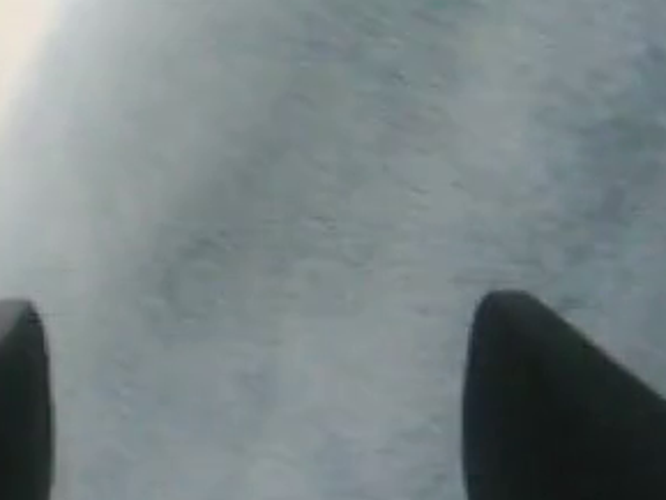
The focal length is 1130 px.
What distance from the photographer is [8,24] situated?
448 millimetres

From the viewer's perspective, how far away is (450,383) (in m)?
0.174

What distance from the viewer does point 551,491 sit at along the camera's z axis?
0.098m

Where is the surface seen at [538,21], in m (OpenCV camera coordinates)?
(0.028, -0.031, 0.154)

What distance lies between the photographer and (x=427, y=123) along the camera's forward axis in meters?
0.161

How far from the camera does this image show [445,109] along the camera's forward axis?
16.0cm

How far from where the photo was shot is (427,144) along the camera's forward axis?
16.2 centimetres

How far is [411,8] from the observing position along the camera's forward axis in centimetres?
15.6

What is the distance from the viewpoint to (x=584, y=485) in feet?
0.299

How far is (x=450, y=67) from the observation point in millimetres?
158
